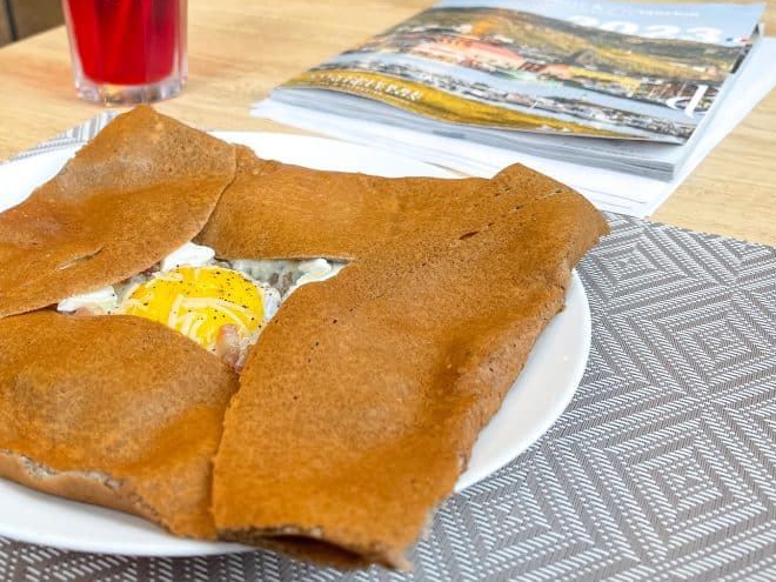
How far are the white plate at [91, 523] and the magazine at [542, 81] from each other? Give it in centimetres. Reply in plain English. 44.0 cm or so.
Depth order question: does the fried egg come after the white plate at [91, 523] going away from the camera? Yes.
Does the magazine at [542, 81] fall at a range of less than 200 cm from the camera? Yes.
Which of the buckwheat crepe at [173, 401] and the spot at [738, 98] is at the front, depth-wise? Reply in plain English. It looks like the buckwheat crepe at [173, 401] is nearer.
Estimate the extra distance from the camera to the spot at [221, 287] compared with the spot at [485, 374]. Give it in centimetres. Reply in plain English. Close to 7.4 cm.
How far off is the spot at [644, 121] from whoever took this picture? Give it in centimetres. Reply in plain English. I'd say 69.6 cm.
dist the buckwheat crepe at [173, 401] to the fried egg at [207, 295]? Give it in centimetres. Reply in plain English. Close to 7.7 cm.
